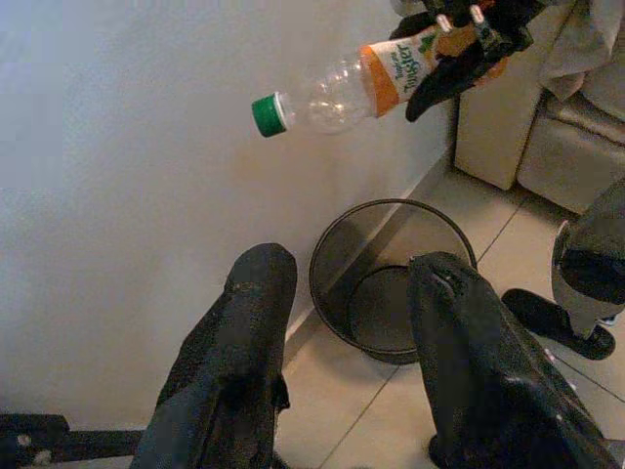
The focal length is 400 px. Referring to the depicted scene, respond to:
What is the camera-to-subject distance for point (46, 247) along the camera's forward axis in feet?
1.122

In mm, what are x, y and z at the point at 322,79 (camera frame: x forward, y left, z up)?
(310, -5, 120)

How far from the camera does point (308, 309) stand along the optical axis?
80.2 cm

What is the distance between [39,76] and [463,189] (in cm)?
83.9

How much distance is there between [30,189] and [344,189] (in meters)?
0.445

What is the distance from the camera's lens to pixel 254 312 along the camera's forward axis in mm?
71

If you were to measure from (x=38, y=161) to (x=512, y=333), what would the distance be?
1.157 ft

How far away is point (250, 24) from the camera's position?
0.379 m

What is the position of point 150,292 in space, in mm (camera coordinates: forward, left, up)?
(454, 189, -67)

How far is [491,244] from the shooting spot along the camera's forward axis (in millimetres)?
862

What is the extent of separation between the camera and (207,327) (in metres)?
0.069

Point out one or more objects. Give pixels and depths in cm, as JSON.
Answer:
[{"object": "tile floor", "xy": [371, 415], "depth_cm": 77.1}]

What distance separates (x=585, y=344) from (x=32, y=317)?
889 millimetres

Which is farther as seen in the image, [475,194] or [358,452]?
[475,194]

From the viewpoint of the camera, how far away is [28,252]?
333 millimetres

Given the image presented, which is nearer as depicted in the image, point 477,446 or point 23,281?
point 477,446

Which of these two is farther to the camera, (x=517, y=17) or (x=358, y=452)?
(x=358, y=452)

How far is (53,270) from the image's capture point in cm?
35.6
